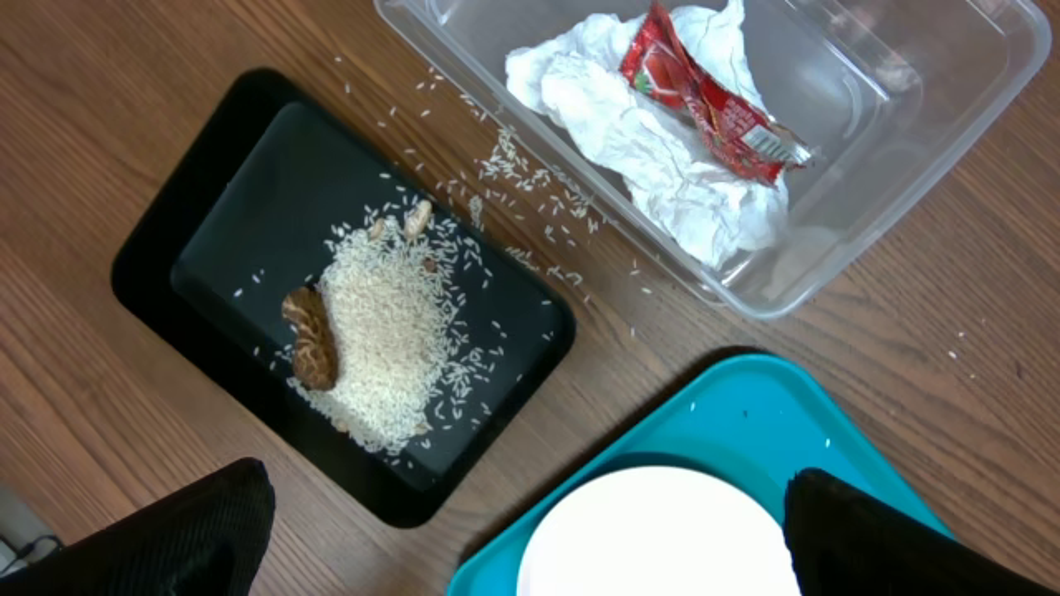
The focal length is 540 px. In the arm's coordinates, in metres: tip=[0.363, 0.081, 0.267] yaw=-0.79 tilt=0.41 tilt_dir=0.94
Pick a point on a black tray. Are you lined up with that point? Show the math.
Black tray: pixel (277, 179)
Spot straight below the gripper: (558, 332)
Offset right in the picture ≈ -0.198 m
Offset up in the picture ≈ 0.102 m
Picture right, in the arm's axes = (cos(yaw), sin(yaw)) = (cos(-0.79), sin(-0.79)) = (0.704, -0.710)
Picture up, in the arm's axes = (-sin(yaw), cos(yaw)) = (0.710, 0.704)
Move = offset right × picture right + offset up × picture up = -0.198 × (0.704, -0.710) + 0.102 × (0.710, 0.704) = (-0.067, 0.212) m
Goal = tip + move = (0.363, 0.081) + (-0.067, 0.212) = (0.296, 0.293) m
Distance to move = √((-0.067)² + 0.212²) = 0.222 m
Lined up (within 0.02 m)? 0.222 ≥ 0.02, so no
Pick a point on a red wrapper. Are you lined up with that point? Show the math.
Red wrapper: pixel (752, 143)
Spot straight below the gripper: (558, 332)
Offset right in the picture ≈ 0.108 m
Offset up in the picture ≈ 0.114 m
Picture right, in the arm's axes = (cos(yaw), sin(yaw)) = (cos(-0.79), sin(-0.79)) = (0.704, -0.710)
Picture up, in the arm's axes = (-sin(yaw), cos(yaw)) = (0.710, 0.704)
Move = offset right × picture right + offset up × picture up = 0.108 × (0.704, -0.710) + 0.114 × (0.710, 0.704) = (0.157, 0.004) m
Goal = tip + move = (0.363, 0.081) + (0.157, 0.004) = (0.520, 0.085) m
Distance to move = √(0.157² + 0.004²) = 0.157 m
Lined up (within 0.02 m)? 0.157 ≥ 0.02, so no
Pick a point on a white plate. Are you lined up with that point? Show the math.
White plate: pixel (656, 530)
Spot straight below the gripper: (558, 332)
Offset right in the picture ≈ 0.068 m
Offset up in the picture ≈ -0.133 m
Picture right, in the arm's axes = (cos(yaw), sin(yaw)) = (cos(-0.79), sin(-0.79)) = (0.704, -0.710)
Picture up, in the arm's axes = (-sin(yaw), cos(yaw)) = (0.710, 0.704)
Move = offset right × picture right + offset up × picture up = 0.068 × (0.704, -0.710) + (-0.133) × (0.710, 0.704) = (-0.047, -0.142) m
Goal = tip + move = (0.363, 0.081) + (-0.047, -0.142) = (0.316, -0.061) m
Distance to move = √((-0.047)² + (-0.142)²) = 0.150 m
Lined up (within 0.02 m)? 0.150 ≥ 0.02, so no
